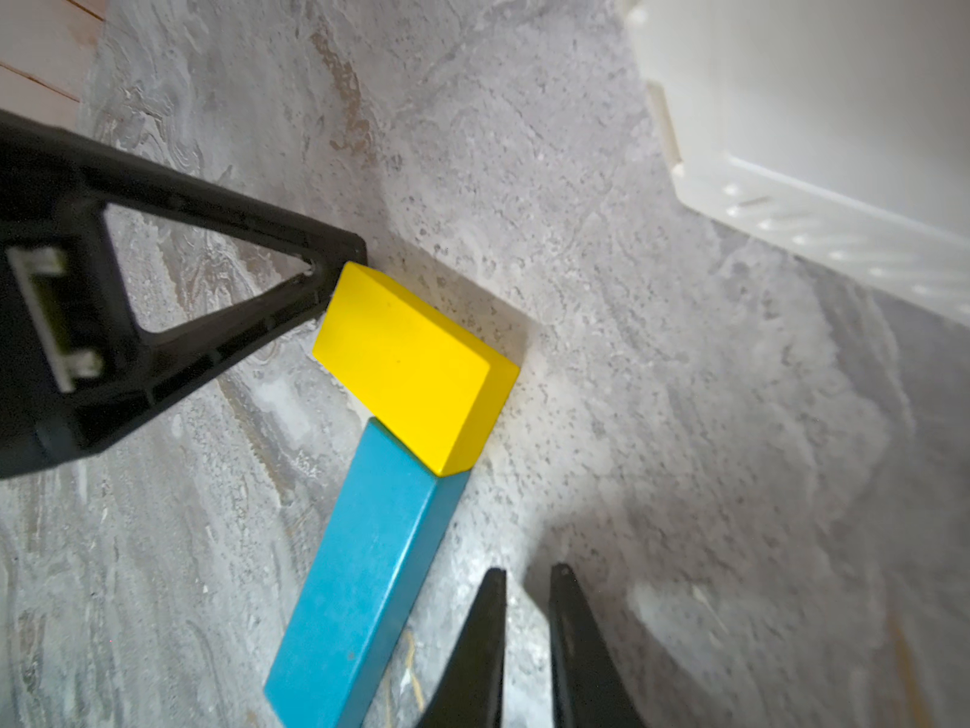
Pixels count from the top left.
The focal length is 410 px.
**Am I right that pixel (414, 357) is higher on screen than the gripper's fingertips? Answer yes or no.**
Yes.

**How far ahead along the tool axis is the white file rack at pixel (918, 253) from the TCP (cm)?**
0.9 cm.

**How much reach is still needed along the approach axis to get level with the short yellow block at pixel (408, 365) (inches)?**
Estimated 1.2 in.

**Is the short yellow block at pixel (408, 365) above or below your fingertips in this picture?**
In the picture, the short yellow block at pixel (408, 365) is above the fingertips.

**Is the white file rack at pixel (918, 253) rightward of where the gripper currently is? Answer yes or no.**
yes

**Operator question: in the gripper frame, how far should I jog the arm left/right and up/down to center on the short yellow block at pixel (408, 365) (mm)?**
Go 32 mm left and 40 mm up.

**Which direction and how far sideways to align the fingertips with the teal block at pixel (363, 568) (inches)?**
1.8 in left or so.

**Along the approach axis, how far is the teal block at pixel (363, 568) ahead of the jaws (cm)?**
1.0 cm from the fingertips.

